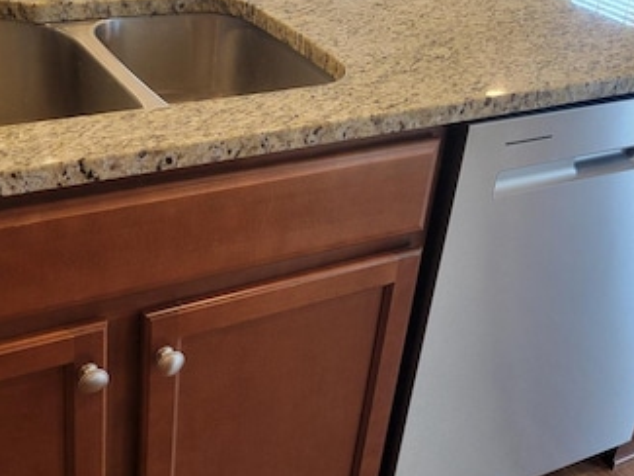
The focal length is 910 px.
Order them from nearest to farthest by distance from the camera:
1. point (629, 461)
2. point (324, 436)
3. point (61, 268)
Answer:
point (61, 268) → point (324, 436) → point (629, 461)

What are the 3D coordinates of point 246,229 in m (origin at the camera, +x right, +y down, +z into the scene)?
(-0.09, -0.01, 1.10)

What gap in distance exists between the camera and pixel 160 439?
1203 millimetres

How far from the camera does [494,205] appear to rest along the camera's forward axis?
132 cm

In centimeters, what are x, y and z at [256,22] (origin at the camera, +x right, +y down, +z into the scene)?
(-9, -33, 139)

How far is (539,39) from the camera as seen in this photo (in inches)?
54.0

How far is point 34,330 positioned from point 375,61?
56 cm

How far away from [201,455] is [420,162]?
51 centimetres

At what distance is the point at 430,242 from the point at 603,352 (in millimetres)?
548

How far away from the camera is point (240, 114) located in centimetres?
104

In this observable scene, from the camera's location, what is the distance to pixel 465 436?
5.22ft

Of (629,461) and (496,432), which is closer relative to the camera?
(496,432)

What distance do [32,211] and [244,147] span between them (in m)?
0.24

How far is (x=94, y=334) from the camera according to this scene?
105cm

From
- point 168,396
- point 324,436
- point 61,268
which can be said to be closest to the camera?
point 61,268

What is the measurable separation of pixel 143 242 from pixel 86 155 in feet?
0.48

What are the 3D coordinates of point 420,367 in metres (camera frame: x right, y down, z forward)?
(0.16, 0.20, 1.43)

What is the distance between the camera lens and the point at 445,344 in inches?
56.4

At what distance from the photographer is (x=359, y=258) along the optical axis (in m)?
1.25

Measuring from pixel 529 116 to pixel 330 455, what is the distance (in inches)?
23.9

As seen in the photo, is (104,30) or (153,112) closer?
(153,112)

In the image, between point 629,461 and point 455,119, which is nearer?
point 455,119

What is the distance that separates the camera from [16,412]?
1.07 m
